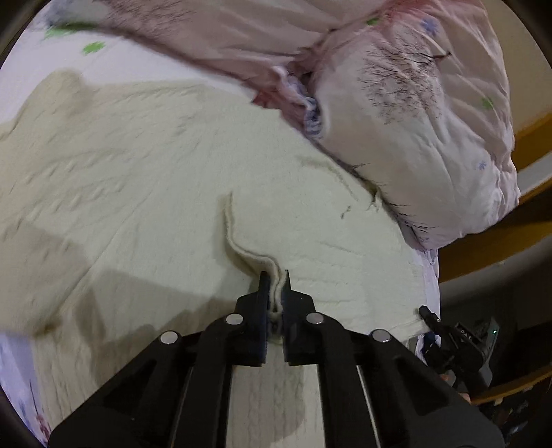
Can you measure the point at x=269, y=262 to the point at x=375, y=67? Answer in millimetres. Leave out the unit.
230
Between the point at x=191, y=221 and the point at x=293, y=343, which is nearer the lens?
point at x=293, y=343
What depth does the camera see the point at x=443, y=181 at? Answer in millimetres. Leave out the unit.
235
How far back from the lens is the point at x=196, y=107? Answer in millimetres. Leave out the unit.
145
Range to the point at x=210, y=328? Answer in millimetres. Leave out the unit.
72
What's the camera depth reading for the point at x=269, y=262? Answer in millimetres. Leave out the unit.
126
